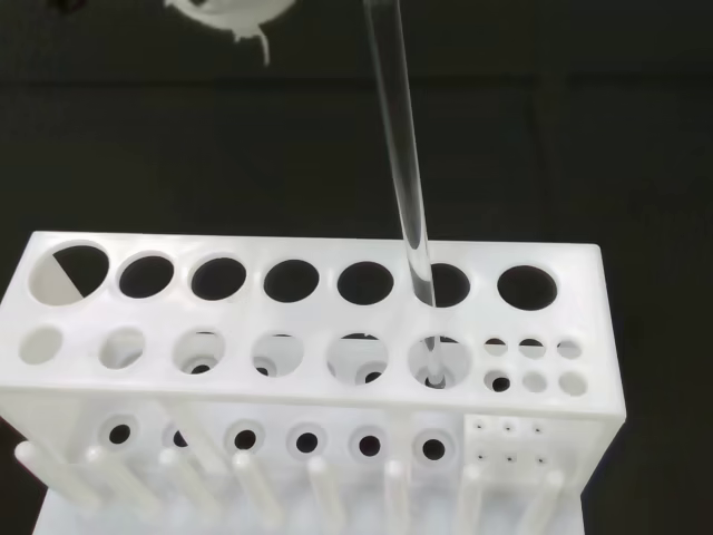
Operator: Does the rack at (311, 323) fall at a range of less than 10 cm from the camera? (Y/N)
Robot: N
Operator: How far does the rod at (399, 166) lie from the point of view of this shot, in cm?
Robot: 19.3 cm or so.
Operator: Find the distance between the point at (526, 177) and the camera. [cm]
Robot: The point at (526, 177) sits about 40.1 cm away.
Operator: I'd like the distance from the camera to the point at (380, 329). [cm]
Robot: That's 24.2 cm.
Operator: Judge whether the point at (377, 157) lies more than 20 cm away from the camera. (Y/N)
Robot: Y
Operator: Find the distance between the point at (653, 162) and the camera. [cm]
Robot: The point at (653, 162) sits about 40.2 cm away.
